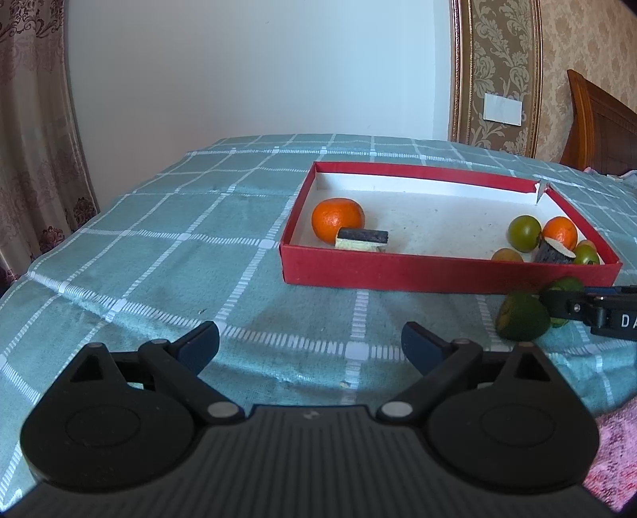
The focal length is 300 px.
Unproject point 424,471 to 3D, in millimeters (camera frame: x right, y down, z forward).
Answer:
(21, 40, 41)

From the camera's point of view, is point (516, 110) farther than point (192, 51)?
Yes

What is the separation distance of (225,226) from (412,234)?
0.18 m

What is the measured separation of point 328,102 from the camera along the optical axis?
799mm

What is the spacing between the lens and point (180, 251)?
0.846 ft

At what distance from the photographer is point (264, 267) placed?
0.23 m

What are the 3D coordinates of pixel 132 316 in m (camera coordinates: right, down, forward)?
(-0.129, 0.046, 0.184)

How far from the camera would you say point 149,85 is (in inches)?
27.69

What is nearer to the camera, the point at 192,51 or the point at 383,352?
the point at 383,352

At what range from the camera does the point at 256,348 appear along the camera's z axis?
6.52 inches

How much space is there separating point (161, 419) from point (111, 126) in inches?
40.57

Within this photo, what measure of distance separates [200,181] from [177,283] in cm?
24.5

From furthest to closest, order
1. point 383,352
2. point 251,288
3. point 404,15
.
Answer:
1. point 404,15
2. point 251,288
3. point 383,352

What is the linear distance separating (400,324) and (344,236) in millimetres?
70

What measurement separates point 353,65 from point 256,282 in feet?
2.59

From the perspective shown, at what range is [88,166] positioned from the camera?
2.607 ft

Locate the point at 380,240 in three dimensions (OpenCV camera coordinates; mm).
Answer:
(46, -8, 192)

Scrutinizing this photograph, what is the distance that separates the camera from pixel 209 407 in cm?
6.1

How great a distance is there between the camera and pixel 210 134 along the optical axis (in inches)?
32.16

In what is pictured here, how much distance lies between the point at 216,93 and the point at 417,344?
87.4cm

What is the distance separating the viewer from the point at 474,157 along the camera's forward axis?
1.659 feet

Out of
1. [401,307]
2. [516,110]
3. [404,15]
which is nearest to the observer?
[401,307]
